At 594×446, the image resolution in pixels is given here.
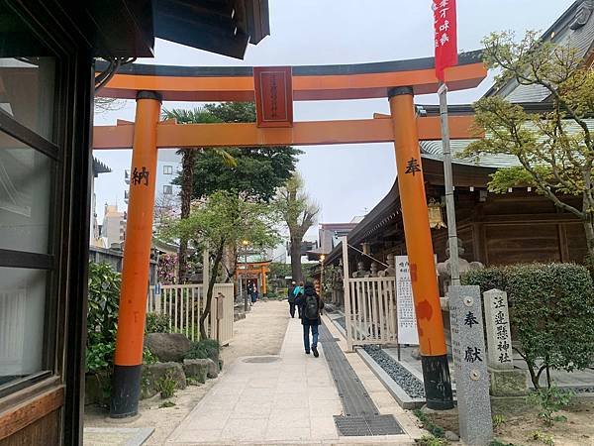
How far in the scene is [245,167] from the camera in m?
18.8

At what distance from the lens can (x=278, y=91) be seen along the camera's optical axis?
19.3 ft

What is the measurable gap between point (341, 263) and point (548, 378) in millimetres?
18605

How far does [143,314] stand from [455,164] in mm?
5414

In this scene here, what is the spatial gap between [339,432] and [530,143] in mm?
4315

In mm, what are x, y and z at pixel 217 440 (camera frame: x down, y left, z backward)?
(2360, 865, -4613)

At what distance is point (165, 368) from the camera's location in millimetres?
6797

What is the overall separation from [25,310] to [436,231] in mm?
10135

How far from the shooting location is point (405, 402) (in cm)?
564

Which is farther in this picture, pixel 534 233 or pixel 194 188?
pixel 194 188

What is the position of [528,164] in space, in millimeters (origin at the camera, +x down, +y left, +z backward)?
(-761, -2986, -5488)

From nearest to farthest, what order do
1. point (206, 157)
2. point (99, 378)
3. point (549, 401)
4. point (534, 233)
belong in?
1. point (549, 401)
2. point (99, 378)
3. point (534, 233)
4. point (206, 157)

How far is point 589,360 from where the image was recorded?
5273 mm

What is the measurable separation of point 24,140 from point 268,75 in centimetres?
424

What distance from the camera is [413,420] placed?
5.12 meters

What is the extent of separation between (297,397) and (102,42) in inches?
212

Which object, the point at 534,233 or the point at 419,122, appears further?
the point at 534,233

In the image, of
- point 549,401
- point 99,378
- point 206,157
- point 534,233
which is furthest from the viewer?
point 206,157

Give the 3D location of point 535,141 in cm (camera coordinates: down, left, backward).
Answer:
(-107, -313, -558)

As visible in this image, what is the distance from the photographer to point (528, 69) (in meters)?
5.84

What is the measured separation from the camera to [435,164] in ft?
22.9

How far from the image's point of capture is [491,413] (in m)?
4.79
